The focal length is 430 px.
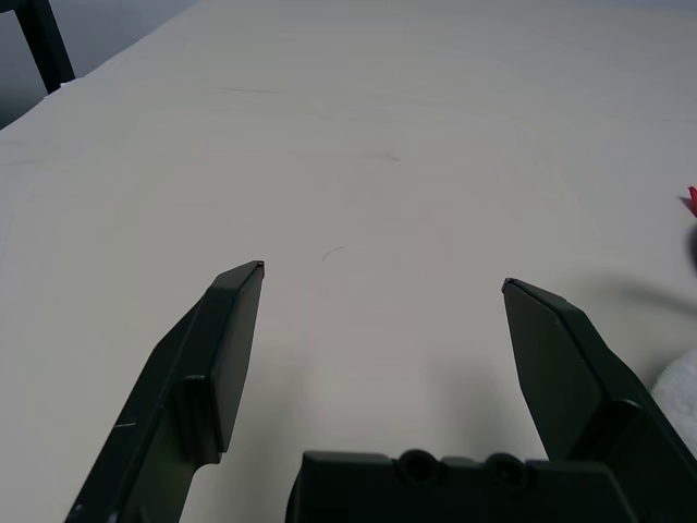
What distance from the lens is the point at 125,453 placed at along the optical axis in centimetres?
6.4
